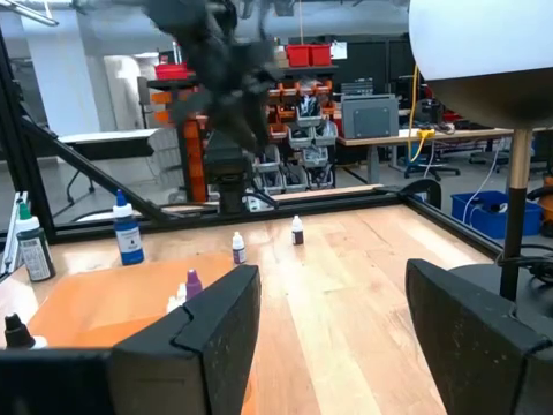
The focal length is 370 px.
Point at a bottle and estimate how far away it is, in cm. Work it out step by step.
Position in the image: (29, 232)
Edges: (21, 202), (43, 279)
Size in the image = sqrt((43 - 21)^2 + (279 - 202)^2) = 80 px
True size ≈ 12.3 cm
Distance from the camera = focal length * true size / size in the image = 370 * 12.3 / 80 = 56.9 cm
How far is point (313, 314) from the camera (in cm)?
43.0
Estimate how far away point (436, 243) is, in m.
0.596
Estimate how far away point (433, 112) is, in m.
2.744
